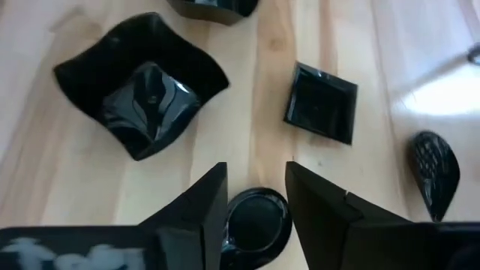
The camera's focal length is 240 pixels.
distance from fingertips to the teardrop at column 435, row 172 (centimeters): 19.2
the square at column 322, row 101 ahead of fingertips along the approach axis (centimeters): 11.4
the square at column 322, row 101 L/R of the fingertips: right
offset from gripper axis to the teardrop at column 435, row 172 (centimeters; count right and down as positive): (16.2, 4.9)
